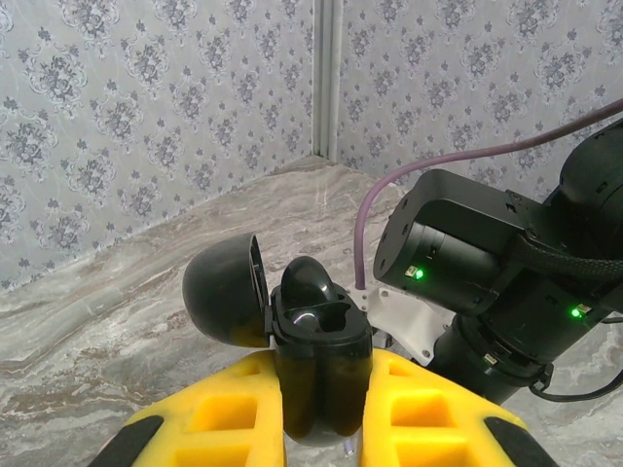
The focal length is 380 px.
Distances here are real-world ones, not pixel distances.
Going straight from the point at x=491, y=448 to the point at x=259, y=413 covers 3.7 cm.
Taking depth into account, the point at x=538, y=272 and the point at x=75, y=421 are 38.9 cm apart.
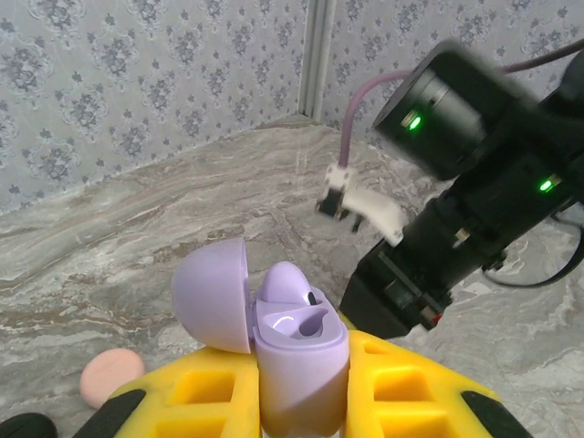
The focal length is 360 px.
Going straight from the pink disc at pixel x=109, y=376 to the open lilac charging case at pixel x=299, y=351 covers 29.2 cm.
Taking depth into account, the point at x=342, y=204 and the point at x=119, y=370 are 23.1 cm apart.
